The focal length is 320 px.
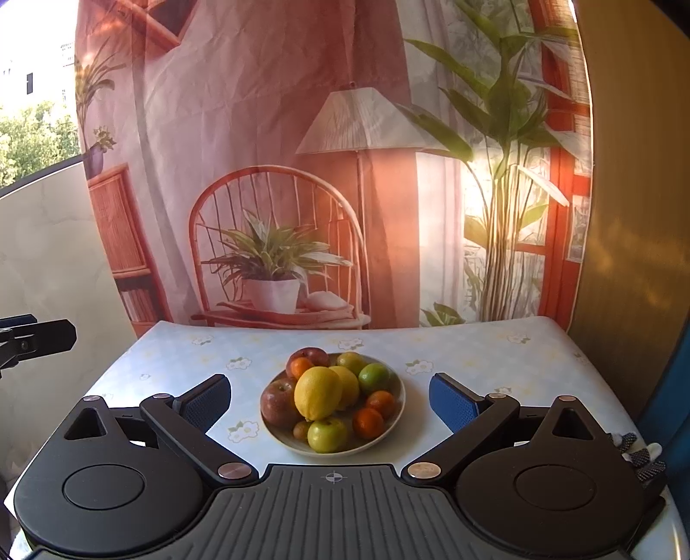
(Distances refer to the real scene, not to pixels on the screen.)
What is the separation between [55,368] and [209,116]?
1041 mm

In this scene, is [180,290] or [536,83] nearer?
[536,83]

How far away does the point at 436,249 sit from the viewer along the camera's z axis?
0.634 meters

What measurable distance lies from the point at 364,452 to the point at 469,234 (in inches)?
18.42

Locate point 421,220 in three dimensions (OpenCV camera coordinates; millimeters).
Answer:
(182, -159, 609)

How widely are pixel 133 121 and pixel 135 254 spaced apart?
359 millimetres

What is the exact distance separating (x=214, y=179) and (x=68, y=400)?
104.8 centimetres

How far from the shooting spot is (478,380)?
0.439m

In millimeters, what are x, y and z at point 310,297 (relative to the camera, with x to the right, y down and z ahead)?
(-41, -6, 720)

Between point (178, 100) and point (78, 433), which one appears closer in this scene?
point (78, 433)

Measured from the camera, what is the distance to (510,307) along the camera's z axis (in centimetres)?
64.8

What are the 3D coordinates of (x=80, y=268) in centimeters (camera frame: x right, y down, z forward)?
(-87.1, -11.4, 88.6)

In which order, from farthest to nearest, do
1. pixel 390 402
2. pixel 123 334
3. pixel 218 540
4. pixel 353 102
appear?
pixel 123 334 > pixel 353 102 > pixel 390 402 > pixel 218 540

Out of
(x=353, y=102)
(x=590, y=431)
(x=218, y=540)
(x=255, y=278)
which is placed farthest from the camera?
(x=255, y=278)

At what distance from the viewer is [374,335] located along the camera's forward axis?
59.7 centimetres

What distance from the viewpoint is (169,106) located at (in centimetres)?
56.3

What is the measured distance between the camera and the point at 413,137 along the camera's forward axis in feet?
1.736

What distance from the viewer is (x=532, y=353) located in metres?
0.469

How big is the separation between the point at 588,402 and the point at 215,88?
2.855ft

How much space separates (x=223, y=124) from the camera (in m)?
0.571

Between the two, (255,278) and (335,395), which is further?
(255,278)

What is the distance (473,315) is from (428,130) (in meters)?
0.412

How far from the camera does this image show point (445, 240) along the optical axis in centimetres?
62.0
